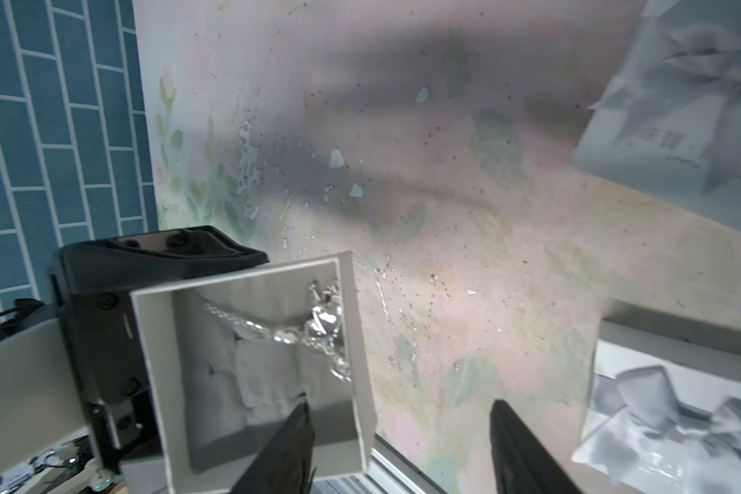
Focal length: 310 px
Operator: Is the grey bow at pixel column 719, row 62 in the direction the gripper goes when it moves left in the camera image?
Robot: no
Operator: Suppose a toy car drives from the box at pixel column 210, row 450 straight to the photo's right side. Does it have to cross the middle of the photo?
Robot: yes
Operator: Suppose two grippers wait at opposite side edges of the image. Which one, left or right, has the shorter reach to the box at pixel column 210, row 450?
Robot: left
